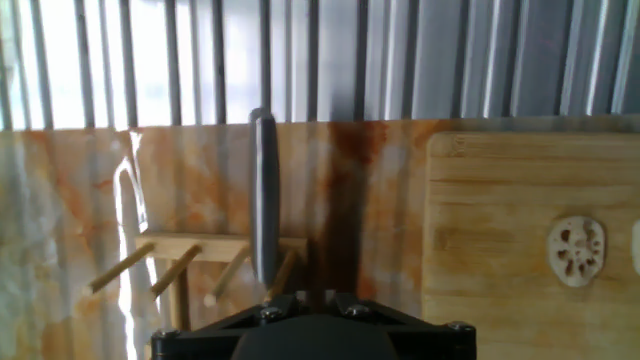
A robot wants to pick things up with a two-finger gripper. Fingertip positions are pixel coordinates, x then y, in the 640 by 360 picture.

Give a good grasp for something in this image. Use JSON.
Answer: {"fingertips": [[562, 295], [574, 198]]}

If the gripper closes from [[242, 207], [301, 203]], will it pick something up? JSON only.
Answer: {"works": true}

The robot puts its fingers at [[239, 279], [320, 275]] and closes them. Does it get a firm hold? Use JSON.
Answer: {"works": false, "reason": "off_balance"}

